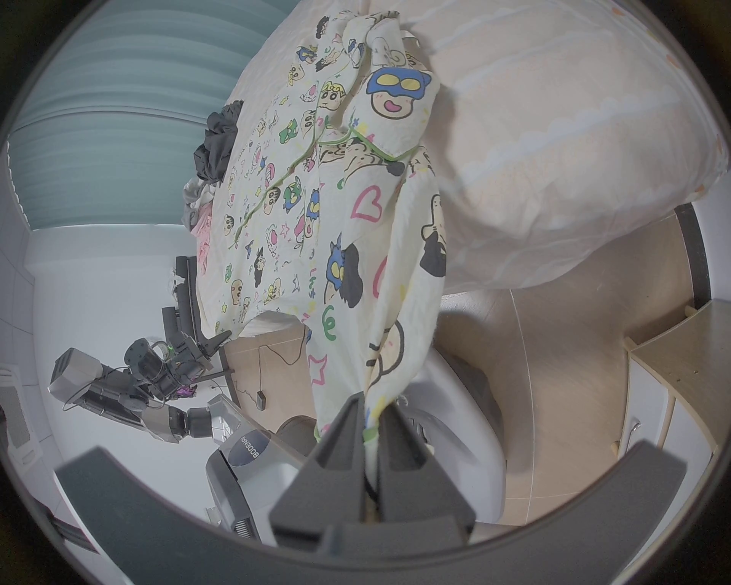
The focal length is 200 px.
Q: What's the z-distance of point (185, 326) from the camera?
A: 177.8 centimetres
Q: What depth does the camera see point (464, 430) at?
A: 29.1 centimetres
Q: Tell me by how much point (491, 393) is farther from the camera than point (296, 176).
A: 20.5 centimetres
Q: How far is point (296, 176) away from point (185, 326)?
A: 260.1 centimetres
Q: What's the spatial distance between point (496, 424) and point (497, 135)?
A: 54.8 centimetres
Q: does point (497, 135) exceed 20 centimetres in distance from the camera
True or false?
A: false
